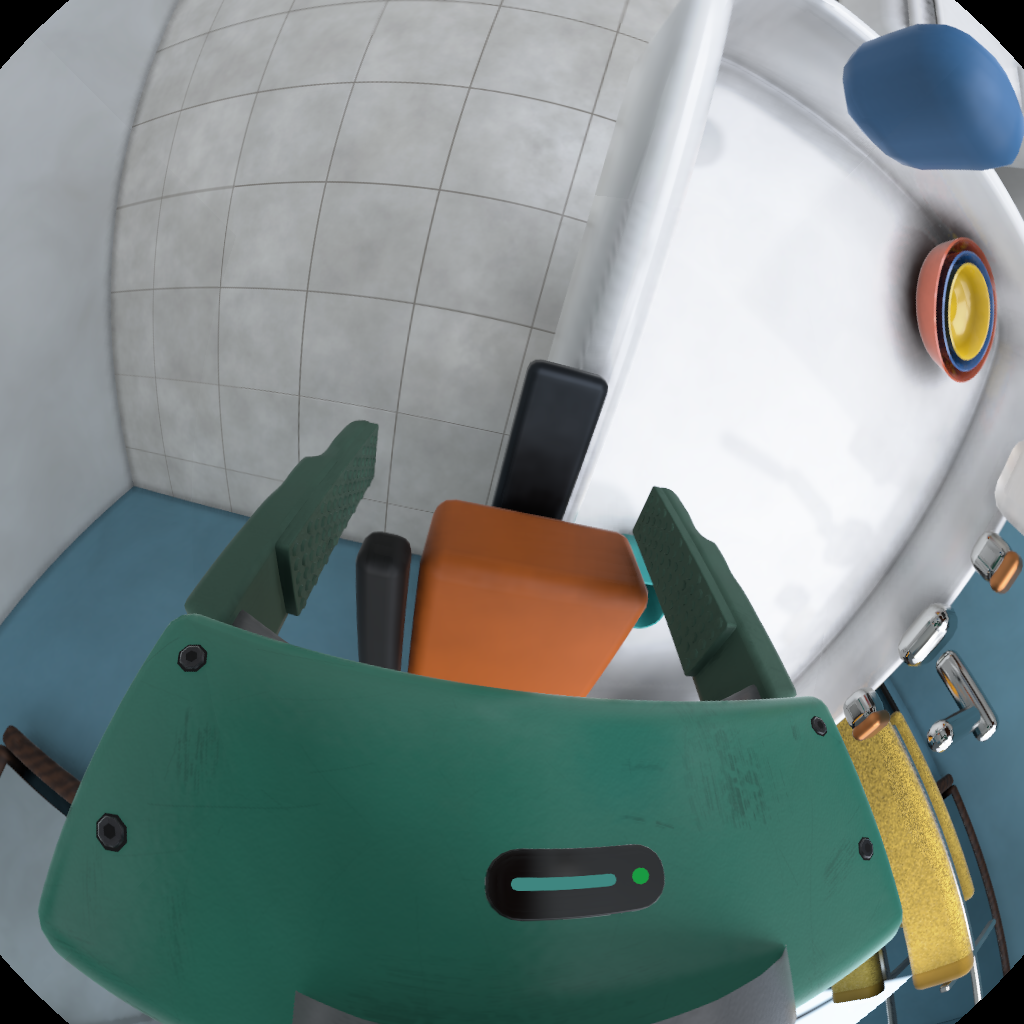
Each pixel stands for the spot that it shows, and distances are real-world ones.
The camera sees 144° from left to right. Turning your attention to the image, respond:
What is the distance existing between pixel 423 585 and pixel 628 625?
3.00 inches

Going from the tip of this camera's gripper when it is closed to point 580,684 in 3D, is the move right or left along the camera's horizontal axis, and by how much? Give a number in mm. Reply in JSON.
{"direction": "right", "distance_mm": 29}

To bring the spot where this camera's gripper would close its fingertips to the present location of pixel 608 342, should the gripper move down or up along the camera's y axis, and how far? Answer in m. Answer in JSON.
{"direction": "up", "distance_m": 0.064}

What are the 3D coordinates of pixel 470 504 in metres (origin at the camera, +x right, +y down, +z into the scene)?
(-0.016, -0.003, 0.159)

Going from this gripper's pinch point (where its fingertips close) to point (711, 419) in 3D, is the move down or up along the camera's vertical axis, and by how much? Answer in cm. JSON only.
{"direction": "up", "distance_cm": 6.5}

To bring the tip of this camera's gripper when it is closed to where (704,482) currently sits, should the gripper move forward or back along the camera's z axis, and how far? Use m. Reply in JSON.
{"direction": "forward", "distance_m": 0.194}

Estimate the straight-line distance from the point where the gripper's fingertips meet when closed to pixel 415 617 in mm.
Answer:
63

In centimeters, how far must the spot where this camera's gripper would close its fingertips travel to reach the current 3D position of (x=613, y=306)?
9.1

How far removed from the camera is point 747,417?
30.4cm

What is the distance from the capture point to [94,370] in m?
0.801

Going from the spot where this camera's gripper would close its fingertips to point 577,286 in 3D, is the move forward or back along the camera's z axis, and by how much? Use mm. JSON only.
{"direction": "forward", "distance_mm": 87}

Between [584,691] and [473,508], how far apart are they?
0.095m

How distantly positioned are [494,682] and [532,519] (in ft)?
0.233

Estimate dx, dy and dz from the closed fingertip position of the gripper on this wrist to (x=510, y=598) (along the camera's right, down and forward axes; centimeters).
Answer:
(-0.1, 4.1, -1.1)

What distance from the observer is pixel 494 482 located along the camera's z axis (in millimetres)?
1183

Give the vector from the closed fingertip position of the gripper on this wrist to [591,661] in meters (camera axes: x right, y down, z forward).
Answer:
(0.031, 0.072, 0.010)

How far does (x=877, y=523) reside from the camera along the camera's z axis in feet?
1.207

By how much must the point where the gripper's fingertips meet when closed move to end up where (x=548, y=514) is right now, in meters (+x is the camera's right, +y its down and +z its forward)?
(0.016, 0.013, 0.045)

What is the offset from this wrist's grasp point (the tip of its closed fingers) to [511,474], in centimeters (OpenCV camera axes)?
(-0.1, -0.5, 3.4)

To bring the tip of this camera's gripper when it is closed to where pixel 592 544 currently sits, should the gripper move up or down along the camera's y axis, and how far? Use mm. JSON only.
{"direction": "down", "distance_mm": 24}
